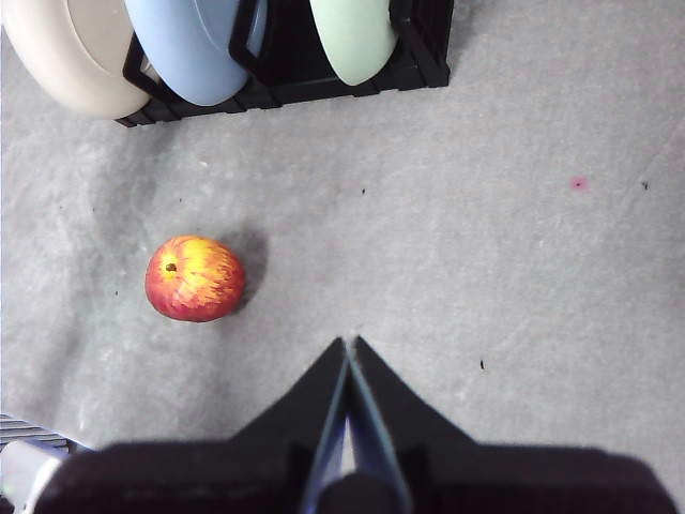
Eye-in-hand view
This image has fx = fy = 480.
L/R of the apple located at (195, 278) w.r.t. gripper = Left.
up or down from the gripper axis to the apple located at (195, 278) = Down.
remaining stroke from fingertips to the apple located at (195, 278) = 233 millimeters.
